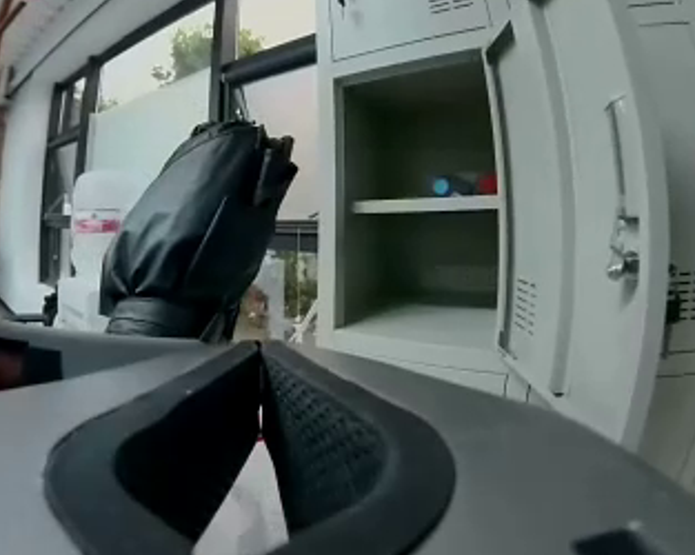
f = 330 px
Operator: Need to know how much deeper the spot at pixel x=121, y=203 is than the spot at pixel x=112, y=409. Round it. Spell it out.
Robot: four feet
